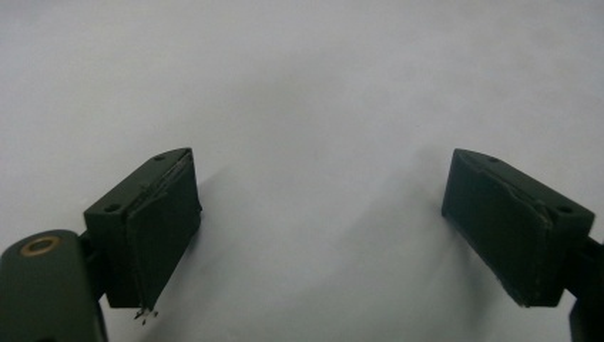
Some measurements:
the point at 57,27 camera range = 133 mm.
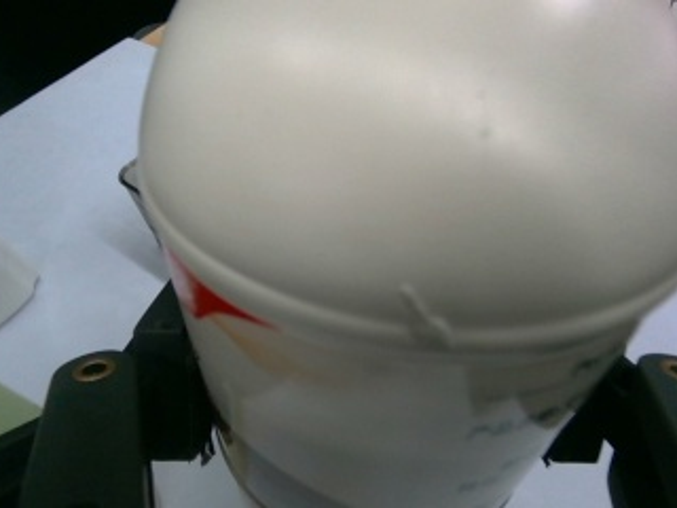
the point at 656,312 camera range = 324 mm.
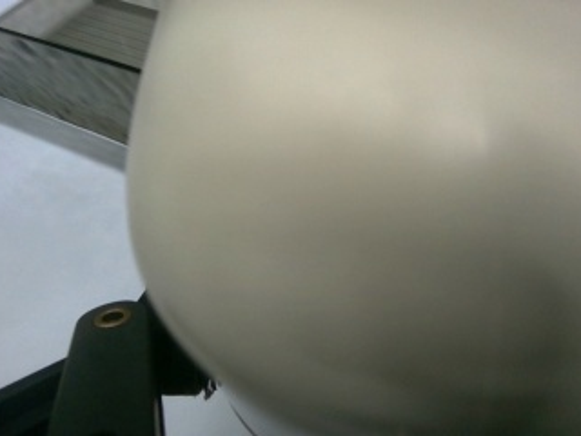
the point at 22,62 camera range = 251 mm.
